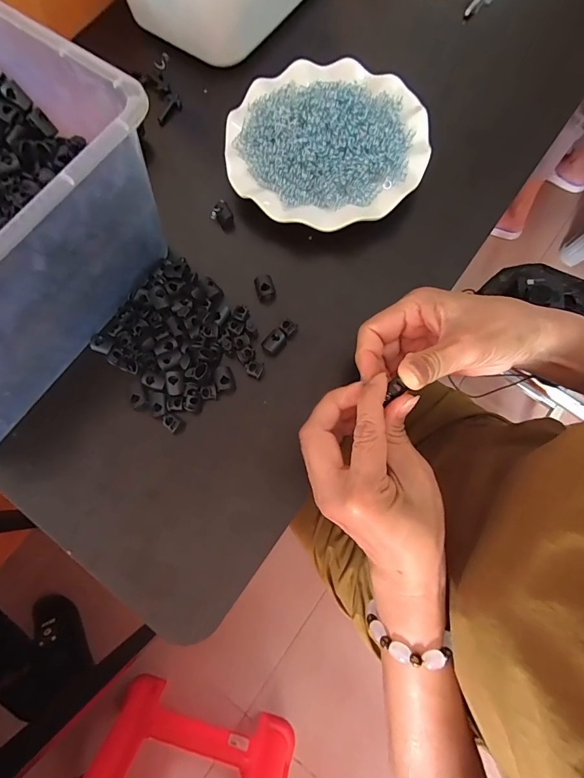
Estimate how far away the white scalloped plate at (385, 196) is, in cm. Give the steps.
Edge pixels: (224, 144), (430, 144)
Real size ≈ 19.6 cm
Apparent size = 430 - 224 = 206 px
Focal length ≈ 390 px
Depth = focal length · real size / apparent size = 390 · 19.6 / 206 = 37.1 cm
